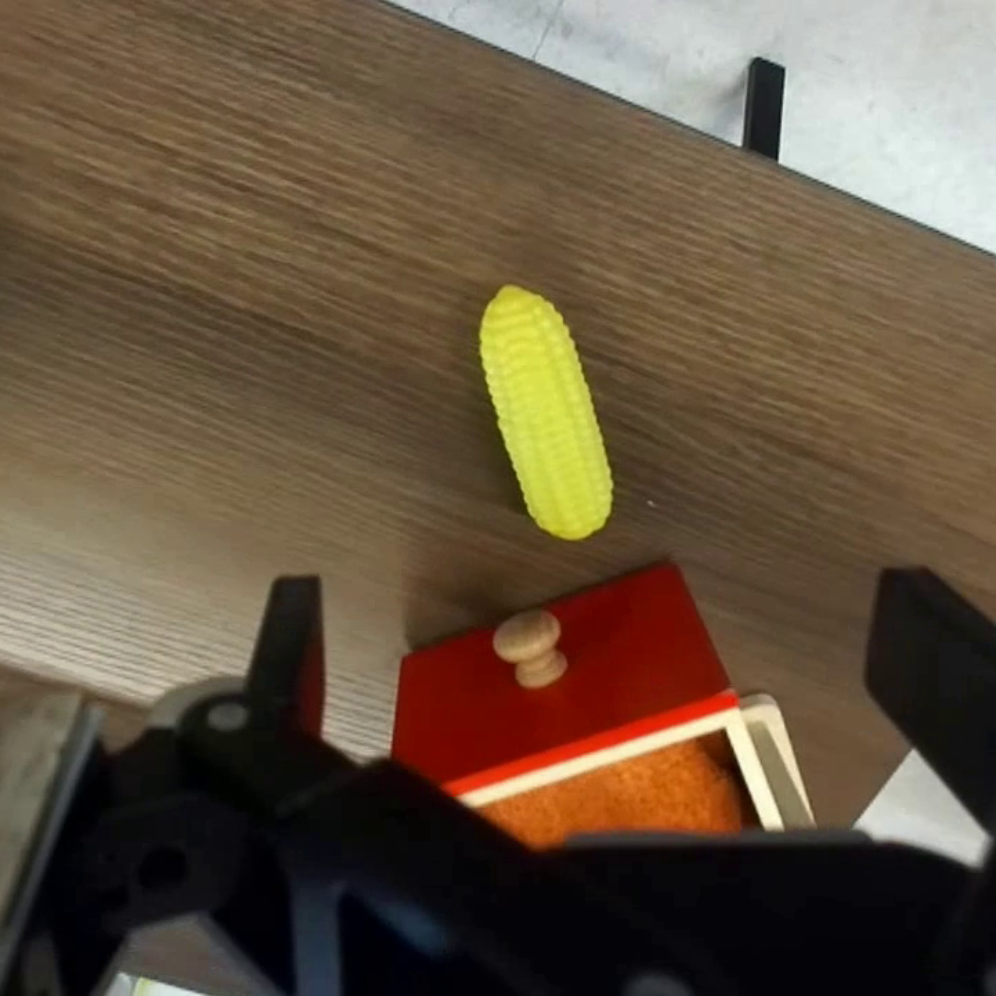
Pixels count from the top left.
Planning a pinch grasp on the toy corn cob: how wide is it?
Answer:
32 mm
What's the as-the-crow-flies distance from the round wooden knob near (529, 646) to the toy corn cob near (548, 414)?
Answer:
86 mm
